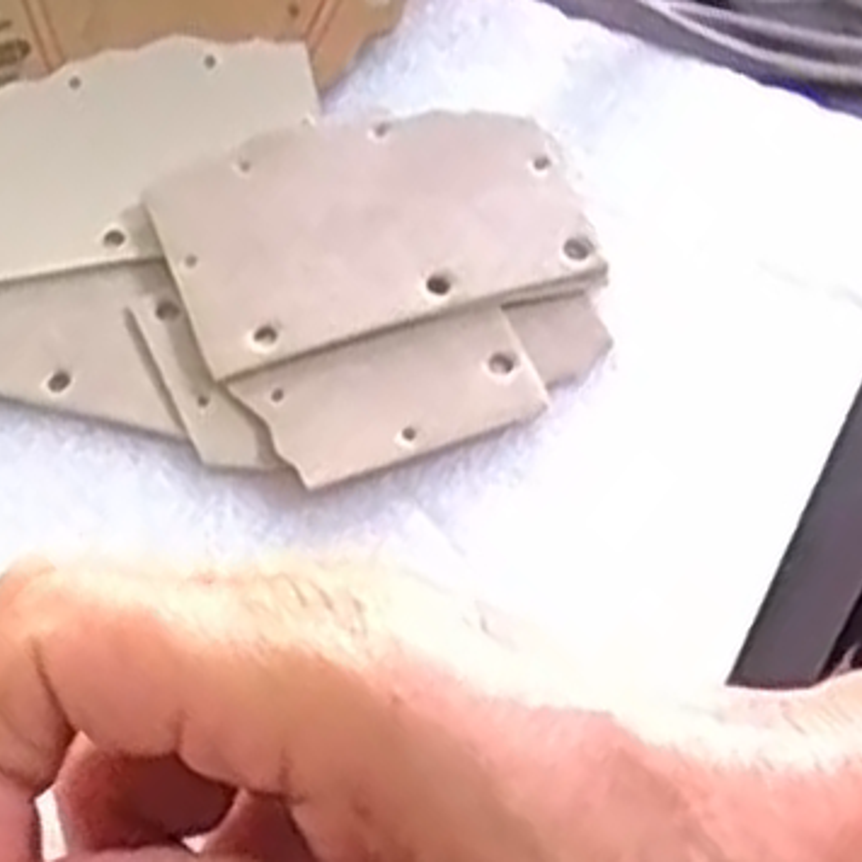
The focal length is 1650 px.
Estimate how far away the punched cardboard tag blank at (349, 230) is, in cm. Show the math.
Edge pixels: (172, 277), (562, 171)
Actual span ≈ 8.4 cm
Span in pixels = √((562 − 172)² + (277 − 171)²) = 404 px
Distance from the camera = focal length × actual span / span in pixels = 1650 × 8.4 / 404 = 34.3 cm
